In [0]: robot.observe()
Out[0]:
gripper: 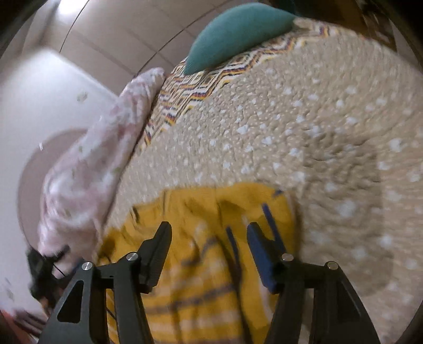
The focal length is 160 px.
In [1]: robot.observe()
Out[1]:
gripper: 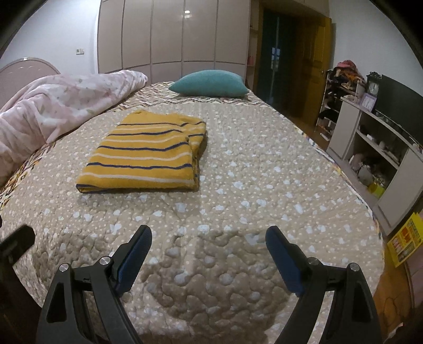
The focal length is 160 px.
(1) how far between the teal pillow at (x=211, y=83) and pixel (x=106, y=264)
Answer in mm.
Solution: 876
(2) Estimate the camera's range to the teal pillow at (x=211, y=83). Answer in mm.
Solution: 737
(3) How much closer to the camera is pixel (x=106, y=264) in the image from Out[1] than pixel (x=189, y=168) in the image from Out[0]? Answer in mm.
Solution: 223
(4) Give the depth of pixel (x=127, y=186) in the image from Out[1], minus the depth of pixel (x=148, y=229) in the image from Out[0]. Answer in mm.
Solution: -51
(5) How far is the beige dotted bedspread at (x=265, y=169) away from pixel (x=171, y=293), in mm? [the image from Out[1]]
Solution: 252
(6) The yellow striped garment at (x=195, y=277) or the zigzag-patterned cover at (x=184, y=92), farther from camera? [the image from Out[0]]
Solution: zigzag-patterned cover
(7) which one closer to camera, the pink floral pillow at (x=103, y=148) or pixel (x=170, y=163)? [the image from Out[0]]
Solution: pixel (x=170, y=163)
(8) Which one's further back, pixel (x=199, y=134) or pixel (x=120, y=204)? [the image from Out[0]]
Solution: pixel (x=120, y=204)
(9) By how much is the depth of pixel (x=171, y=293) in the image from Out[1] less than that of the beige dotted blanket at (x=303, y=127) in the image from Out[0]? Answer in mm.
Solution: 30
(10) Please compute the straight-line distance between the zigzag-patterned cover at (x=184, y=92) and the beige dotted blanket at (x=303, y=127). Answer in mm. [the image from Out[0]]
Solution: 497
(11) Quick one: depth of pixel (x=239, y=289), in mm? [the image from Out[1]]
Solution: 144
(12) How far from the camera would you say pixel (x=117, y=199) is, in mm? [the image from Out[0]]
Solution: 489
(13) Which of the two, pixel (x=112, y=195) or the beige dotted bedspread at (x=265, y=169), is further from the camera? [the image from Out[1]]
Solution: beige dotted bedspread at (x=265, y=169)
